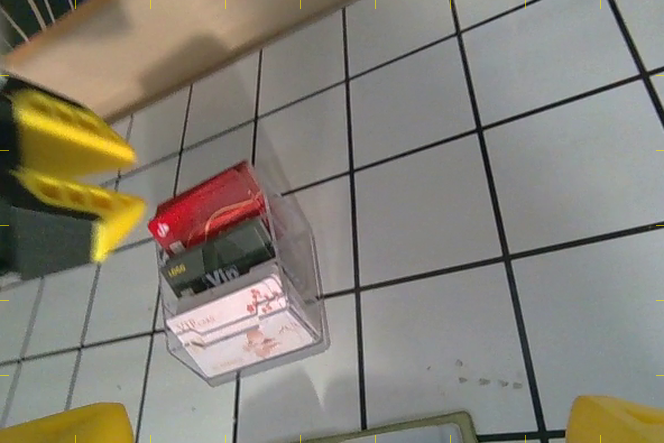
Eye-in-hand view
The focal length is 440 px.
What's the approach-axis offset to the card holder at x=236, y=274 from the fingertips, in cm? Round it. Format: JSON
{"estimate_cm": 20}
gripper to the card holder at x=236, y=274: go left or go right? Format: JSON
{"estimate": "left"}
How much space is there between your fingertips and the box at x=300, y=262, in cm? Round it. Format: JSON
{"estimate_cm": 22}
